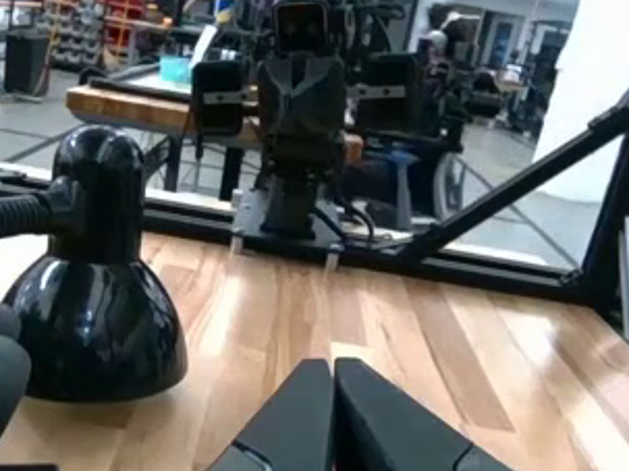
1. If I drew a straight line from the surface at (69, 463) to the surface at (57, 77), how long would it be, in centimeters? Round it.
Close to 563 cm.
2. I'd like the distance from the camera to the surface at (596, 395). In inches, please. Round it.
That's 23 in.
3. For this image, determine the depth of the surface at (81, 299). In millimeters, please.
Maybe 387 mm.
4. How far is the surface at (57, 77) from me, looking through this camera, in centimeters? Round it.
Looks like 545 cm.
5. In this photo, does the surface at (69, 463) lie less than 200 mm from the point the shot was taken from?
No
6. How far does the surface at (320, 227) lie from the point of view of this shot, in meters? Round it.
The surface at (320, 227) sits about 0.80 m away.
